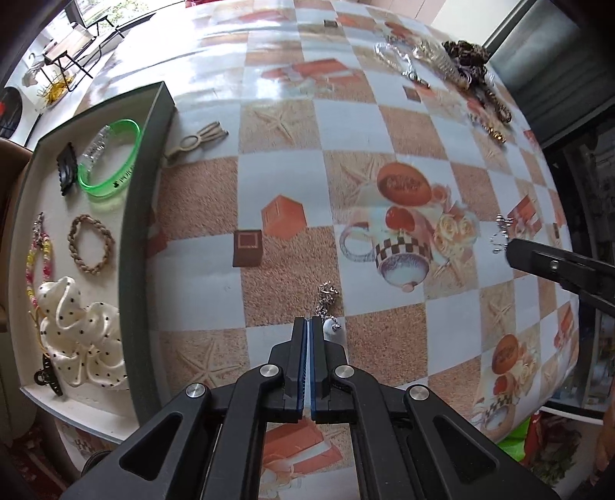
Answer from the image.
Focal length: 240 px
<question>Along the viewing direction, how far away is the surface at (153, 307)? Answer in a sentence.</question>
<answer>The range from the camera to the surface at (153, 307) is 14.0 centimeters.</answer>
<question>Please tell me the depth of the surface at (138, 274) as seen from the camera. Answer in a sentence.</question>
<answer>The surface at (138, 274) sits 13.2 centimeters from the camera.</answer>
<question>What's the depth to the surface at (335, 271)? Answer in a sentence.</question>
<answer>The camera is separated from the surface at (335, 271) by 16.0 centimeters.</answer>
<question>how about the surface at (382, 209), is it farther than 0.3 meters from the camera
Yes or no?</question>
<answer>No.</answer>
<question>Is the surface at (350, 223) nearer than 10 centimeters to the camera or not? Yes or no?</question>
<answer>No.</answer>
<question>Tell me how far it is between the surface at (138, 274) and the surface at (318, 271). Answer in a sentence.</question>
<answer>distance from the surface at (138, 274) to the surface at (318, 271) is roughly 12.7 centimeters</answer>
